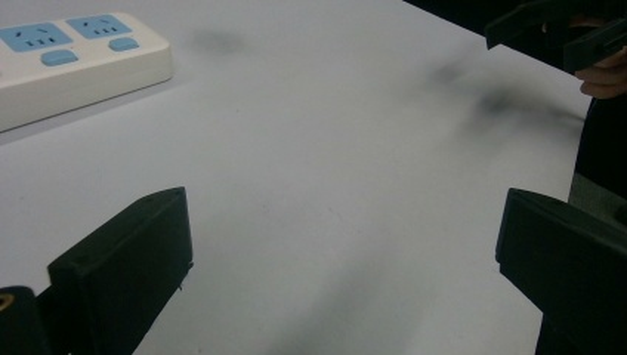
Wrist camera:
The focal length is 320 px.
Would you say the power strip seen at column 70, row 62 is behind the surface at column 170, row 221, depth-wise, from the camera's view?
yes
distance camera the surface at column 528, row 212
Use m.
Estimated at 0.076 m.
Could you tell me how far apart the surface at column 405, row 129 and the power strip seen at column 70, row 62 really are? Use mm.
They're about 258 mm apart.
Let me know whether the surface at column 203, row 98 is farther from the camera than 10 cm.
yes
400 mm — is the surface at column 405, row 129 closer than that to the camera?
yes
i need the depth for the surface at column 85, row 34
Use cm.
Close to 23.1 cm.
